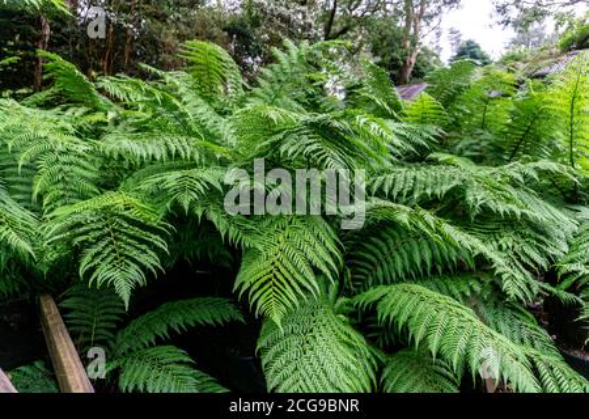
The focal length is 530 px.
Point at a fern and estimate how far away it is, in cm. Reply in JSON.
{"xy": [174, 321], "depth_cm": 269.9}
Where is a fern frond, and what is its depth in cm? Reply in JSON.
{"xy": [450, 331], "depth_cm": 235.1}
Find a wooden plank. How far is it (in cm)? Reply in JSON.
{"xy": [63, 350], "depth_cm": 251.2}
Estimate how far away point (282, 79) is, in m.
3.854
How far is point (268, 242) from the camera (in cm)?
257.0
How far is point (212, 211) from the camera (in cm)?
260.8
